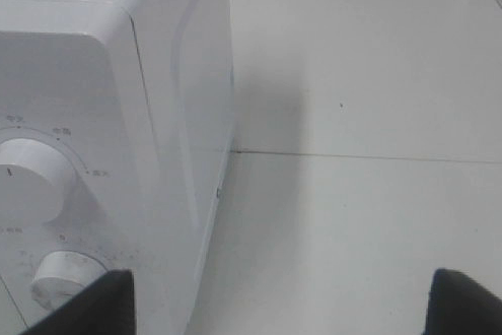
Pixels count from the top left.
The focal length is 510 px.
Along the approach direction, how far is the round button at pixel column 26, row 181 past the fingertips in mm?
106
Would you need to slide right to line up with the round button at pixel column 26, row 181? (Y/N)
N
